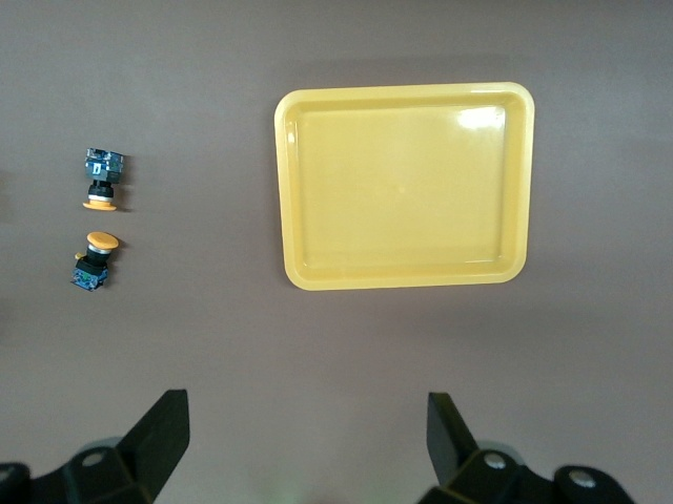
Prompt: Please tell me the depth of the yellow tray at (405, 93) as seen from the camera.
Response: 52 cm

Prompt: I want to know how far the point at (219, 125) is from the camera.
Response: 55 cm

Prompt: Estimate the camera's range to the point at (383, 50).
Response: 53 cm

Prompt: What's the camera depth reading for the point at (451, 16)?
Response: 52 cm

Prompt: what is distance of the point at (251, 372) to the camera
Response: 62 cm

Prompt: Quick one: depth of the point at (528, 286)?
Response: 59 cm

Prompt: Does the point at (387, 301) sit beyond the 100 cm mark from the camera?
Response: no

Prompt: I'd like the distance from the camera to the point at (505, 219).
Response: 57 cm

